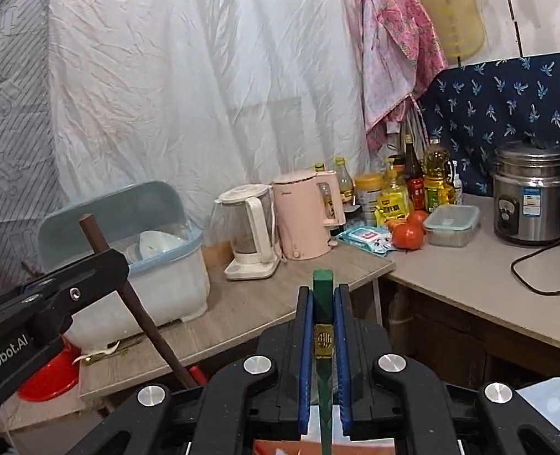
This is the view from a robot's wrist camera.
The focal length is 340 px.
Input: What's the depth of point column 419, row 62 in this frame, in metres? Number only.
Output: 1.134
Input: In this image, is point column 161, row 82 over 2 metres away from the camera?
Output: no
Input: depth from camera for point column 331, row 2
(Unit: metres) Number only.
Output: 1.039
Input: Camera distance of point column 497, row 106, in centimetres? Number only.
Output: 95.8
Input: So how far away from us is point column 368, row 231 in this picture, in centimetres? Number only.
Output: 103.5
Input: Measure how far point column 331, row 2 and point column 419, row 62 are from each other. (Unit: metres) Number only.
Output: 0.412
